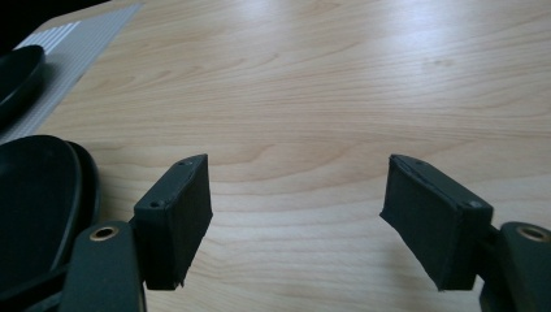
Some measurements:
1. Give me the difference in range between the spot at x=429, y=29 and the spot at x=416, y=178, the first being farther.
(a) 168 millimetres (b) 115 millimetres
(b) 115 millimetres
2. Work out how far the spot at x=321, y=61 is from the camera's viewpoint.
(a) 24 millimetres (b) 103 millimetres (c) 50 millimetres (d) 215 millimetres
(d) 215 millimetres
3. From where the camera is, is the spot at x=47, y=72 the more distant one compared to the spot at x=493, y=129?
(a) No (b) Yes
(b) Yes
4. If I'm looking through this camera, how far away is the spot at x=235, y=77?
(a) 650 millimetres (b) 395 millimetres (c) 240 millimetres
(c) 240 millimetres
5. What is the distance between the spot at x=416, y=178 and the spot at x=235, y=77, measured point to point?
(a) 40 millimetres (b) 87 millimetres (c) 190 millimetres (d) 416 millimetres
(c) 190 millimetres
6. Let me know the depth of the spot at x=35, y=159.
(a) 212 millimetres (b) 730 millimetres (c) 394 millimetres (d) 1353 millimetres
(a) 212 millimetres
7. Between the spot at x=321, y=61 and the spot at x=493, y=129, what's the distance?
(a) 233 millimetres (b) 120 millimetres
(b) 120 millimetres
